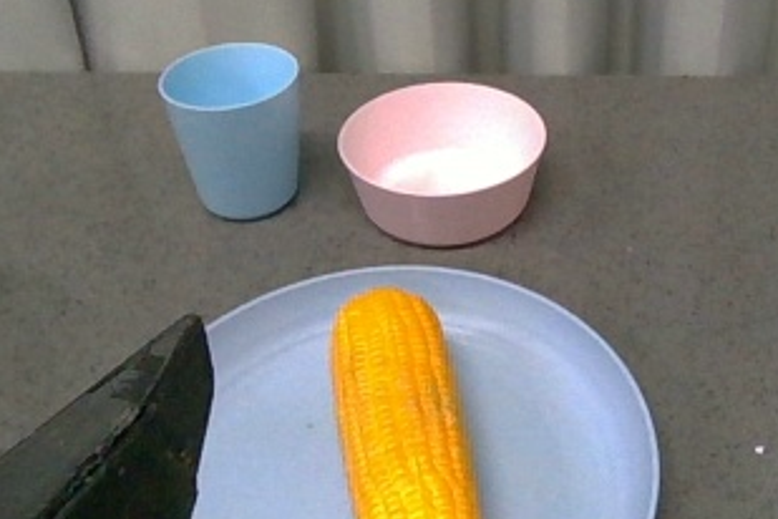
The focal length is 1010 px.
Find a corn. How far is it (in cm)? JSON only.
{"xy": [404, 457], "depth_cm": 37.7}
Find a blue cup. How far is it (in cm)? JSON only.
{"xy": [235, 127], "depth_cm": 54.0}
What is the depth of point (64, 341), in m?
0.50
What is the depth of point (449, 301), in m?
0.49
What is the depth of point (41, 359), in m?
0.49
